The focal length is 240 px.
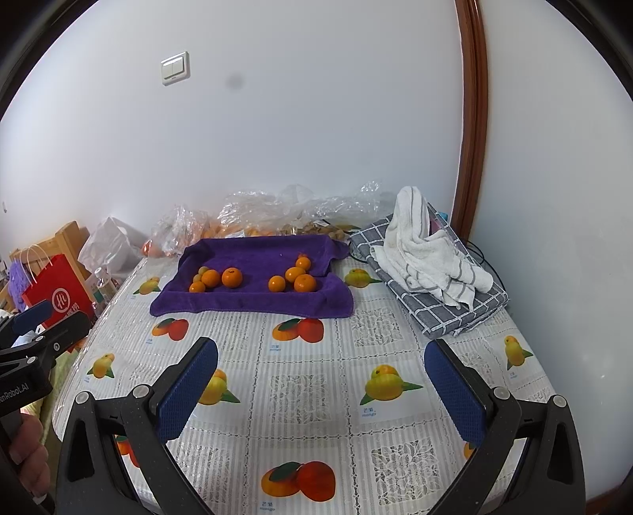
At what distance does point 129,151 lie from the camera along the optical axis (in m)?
0.53

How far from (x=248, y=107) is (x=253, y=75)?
0.09 meters

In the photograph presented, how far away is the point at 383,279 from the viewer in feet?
1.48

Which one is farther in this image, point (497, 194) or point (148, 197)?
point (148, 197)

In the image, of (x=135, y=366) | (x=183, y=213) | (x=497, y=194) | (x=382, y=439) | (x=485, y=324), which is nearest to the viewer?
(x=382, y=439)

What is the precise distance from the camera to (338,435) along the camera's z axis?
0.24m

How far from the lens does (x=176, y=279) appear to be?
44.8 cm

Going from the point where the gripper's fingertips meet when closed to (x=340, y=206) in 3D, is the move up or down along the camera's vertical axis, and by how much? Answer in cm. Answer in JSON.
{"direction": "up", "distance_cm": 17.7}

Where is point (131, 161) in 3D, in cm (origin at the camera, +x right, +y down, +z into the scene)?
(-59.9, -34.1, 54.6)

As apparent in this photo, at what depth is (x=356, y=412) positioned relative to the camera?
267 mm

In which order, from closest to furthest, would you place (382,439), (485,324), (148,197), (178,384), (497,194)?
(178,384), (382,439), (485,324), (497,194), (148,197)

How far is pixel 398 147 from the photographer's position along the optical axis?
0.56 metres

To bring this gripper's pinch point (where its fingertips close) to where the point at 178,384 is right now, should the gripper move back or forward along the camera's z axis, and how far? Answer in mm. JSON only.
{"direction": "back", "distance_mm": 57}

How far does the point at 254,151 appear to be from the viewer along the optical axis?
1.872 feet

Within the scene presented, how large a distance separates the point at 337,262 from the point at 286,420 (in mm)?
356

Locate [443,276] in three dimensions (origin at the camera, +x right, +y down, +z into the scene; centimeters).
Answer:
(21.1, 1.2, 38.5)

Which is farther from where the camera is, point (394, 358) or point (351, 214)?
point (351, 214)

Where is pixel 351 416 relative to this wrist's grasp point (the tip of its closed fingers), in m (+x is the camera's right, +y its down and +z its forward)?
(0.037, 0.146, 0.133)

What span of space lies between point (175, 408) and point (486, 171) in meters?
0.74

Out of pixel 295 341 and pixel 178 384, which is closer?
pixel 178 384

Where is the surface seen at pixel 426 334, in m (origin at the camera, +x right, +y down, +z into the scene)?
(0.167, 0.102, 0.352)

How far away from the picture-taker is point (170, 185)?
1.998 feet

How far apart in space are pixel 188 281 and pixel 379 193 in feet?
1.54

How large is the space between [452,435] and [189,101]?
2.852 feet

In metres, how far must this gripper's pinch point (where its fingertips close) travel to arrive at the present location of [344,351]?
0.24

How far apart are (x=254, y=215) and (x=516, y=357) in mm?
650

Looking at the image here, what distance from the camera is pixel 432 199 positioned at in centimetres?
64.6
